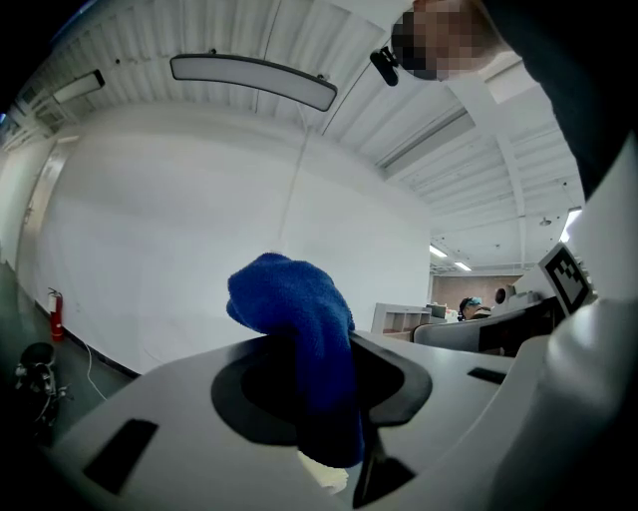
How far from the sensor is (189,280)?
828mm

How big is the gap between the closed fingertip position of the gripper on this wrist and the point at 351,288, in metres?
1.19

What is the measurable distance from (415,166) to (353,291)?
141.1 cm

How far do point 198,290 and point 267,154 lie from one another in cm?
119.6

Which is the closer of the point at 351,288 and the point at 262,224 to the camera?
the point at 262,224

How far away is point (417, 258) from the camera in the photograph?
5.242ft

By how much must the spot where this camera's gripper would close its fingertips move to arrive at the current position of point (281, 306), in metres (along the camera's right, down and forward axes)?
(-0.030, -0.023, -0.024)

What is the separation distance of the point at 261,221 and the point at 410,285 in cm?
163.0

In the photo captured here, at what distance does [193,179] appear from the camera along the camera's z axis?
88.1 centimetres

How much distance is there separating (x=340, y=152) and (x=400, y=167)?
2.182ft

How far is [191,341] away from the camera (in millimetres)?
779

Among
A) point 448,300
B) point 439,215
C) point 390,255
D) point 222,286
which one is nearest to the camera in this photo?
point 222,286

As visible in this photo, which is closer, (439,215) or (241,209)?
(241,209)

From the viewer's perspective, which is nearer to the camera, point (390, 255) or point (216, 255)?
point (216, 255)

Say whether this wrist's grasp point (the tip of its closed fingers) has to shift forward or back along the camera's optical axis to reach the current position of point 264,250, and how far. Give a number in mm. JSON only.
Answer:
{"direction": "forward", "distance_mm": 928}

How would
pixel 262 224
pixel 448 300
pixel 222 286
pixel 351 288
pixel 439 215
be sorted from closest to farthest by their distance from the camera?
pixel 222 286, pixel 262 224, pixel 351 288, pixel 439 215, pixel 448 300

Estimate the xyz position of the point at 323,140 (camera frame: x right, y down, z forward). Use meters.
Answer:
(0.057, -1.188, 1.315)

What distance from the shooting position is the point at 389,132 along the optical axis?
3.702 feet

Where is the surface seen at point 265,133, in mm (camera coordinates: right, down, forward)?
(-479, -1133, 1116)

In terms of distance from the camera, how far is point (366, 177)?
4.742ft

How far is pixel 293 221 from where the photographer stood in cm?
113.3

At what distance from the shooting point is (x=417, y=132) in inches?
40.53

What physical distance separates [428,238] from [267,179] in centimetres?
199.6

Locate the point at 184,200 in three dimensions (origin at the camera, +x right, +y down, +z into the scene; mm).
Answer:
(-972, -412, 851)

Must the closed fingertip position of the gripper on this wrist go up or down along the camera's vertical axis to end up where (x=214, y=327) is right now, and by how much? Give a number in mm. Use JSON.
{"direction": "down", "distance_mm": 436}

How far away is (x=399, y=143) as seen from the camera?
1.22m

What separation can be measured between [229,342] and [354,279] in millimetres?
1083
